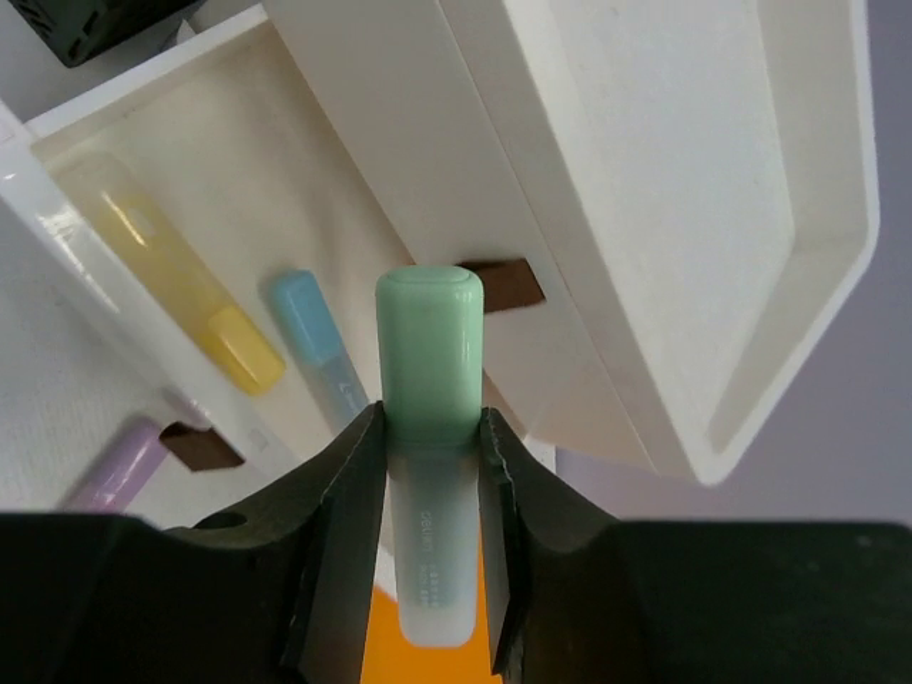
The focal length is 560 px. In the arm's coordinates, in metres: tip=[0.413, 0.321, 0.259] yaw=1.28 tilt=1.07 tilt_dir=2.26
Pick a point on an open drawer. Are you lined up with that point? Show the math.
Open drawer: at (257, 185)
Spot straight below the gripper: (225, 370)
Error right in the image ~ 0.022 m
Error up in the image ~ 0.084 m
Image right, in the arm's axes = (cos(yaw), sin(yaw)) = (cos(1.28), sin(1.28)) = (0.287, 0.958)
Image up, in the arm's axes = (-sin(yaw), cos(yaw)) = (-0.958, 0.287)
Move = error right * image right + error up * image up = 0.022 * (0.287, 0.958) + 0.084 * (-0.958, 0.287) = (-0.074, 0.045) m
New position = tip + move = (0.413, 0.321) + (-0.074, 0.045) = (0.339, 0.366) m
Distance to move = sqrt((-0.074)**2 + 0.045**2) = 0.087 m
Lined up (within 0.02 m)? 0.087 >= 0.02, so no
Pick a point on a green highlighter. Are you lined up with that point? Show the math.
Green highlighter: at (428, 342)
Spot straight below the gripper: (225, 370)
Error right in the image ~ -0.016 m (measured in the arm's xy plane; from this camera angle, the point appears right of the landing spot)
Error up in the image ~ 0.020 m
Image right, in the arm's axes = (cos(yaw), sin(yaw)) = (cos(1.28), sin(1.28)) = (0.287, 0.958)
Image up, in the arm's axes = (-sin(yaw), cos(yaw)) = (-0.958, 0.287)
Move = error right * image right + error up * image up = -0.016 * (0.287, 0.958) + 0.020 * (-0.958, 0.287) = (-0.024, -0.010) m
New position = tip + move = (0.413, 0.321) + (-0.024, -0.010) = (0.389, 0.311) m
Distance to move = sqrt((-0.024)**2 + (-0.010)**2) = 0.026 m
Lined up (within 0.02 m)? 0.026 >= 0.02, so no
